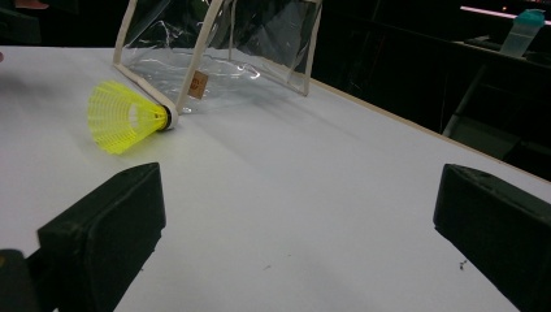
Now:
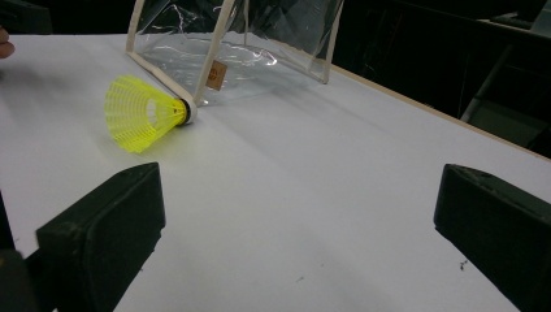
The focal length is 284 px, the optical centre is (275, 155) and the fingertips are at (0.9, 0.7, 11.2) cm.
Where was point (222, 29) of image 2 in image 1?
[204, 41]
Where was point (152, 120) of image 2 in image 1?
[134, 124]
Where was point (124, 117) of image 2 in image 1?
[106, 121]
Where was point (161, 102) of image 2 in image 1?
[142, 106]
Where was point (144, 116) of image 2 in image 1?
[126, 120]
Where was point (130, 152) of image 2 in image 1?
[111, 154]
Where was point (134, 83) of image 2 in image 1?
[117, 89]
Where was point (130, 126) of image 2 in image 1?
[112, 130]
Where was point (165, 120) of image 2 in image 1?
[146, 124]
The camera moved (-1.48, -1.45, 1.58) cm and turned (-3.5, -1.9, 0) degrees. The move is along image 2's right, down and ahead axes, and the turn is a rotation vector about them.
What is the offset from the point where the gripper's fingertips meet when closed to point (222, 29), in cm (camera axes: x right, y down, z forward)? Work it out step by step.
Match in image 1: (204, 41)
Lens distortion: small
With the camera's turn undone = (204, 41) rotated by (3.5, 1.9, 0) degrees = (212, 21)
Shift in x = 212 - 222 = -10 px
Pixels from centre = 212 - 275 = -63 px
Depth = (focal length * move right - pixels from centre * move ahead) / shift = (284 * (-1.48) - (-63) * 1.58) / (-10) = (-420.32 - (-99.54)) / (-10) = -320.78 / (-10) = 32.1 cm
Right of the camera ≈ -5.9 cm
Down from the camera ≈ -14.4 cm
Offset = (right, down, depth) - fingertips = (-5.9, -14.4, 32.1) - (0.9, 0.7, 11.2) = (-6.8, -15.1, 20.9) cm
Is that point where the fingertips would close? no
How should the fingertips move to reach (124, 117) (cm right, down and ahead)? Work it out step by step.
Match in image 1: (106, 121)
Lens distortion: small
With the camera's turn undone = (106, 121) rotated by (3.5, 1.9, 0) degrees = (117, 104)
Shift in y = 104 - 117 = -13 px
Pixels from centre = 104 - 155 = -51 px
Depth = (focal length * move down - pixels from centre * move ahead) / shift = (284 * (-1.45) - (-51) * 1.58) / (-13) = (-411.8 - (-80.58)) / (-13) = -331.22 / (-13) = 25.5 cm
Right of the camera = (x - centre x) * depth / focal length = (124 - 275) * 25.5 / 284 = -13.6 cm
Down from the camera = (y - centre y) * depth / focal length = (117 - 155) * 25.5 / 284 = -3.4 cm
Offset = (right, down, depth) - fingertips = (-13.6, -3.4, 25.5) - (0.9, 0.7, 11.2) = (-14.5, -4.1, 14.3) cm
Is that point where the fingertips would close? no
